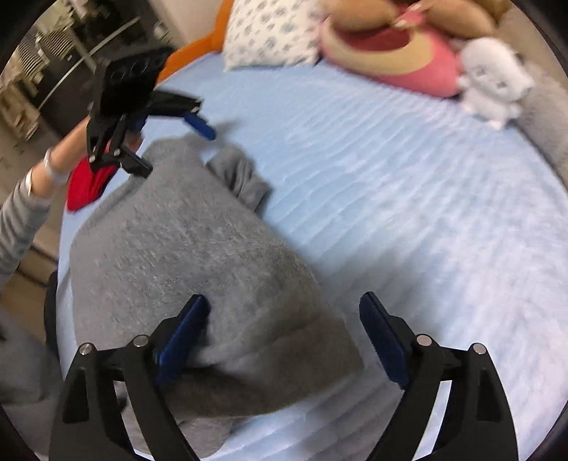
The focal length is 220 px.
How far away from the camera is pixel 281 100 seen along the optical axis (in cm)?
34.1

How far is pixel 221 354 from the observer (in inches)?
3.65

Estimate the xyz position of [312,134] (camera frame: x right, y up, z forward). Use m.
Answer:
(0.038, 0.135, 0.267)

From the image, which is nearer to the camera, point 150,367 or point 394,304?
point 150,367

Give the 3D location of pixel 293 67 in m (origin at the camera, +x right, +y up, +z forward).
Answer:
(0.023, 0.411, 0.414)

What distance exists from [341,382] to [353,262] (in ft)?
0.321

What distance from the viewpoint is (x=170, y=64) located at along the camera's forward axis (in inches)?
30.23

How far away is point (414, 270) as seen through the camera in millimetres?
156

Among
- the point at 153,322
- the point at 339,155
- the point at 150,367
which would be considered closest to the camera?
the point at 150,367

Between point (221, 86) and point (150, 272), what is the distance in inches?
23.40

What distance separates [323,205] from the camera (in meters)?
0.209

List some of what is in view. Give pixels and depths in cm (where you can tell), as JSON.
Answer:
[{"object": "patterned pillow", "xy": [269, 32]}, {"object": "small white plush toy", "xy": [491, 83]}, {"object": "grey garment", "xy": [185, 255], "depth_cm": 12.6}, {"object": "red cloth", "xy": [85, 184]}]

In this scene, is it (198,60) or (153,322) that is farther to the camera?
(198,60)

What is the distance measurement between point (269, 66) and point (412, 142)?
0.444 meters

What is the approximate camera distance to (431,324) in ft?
0.428

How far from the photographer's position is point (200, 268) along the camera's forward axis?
0.121 m

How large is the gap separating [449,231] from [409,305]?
0.275 feet

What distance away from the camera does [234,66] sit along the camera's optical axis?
0.535 meters
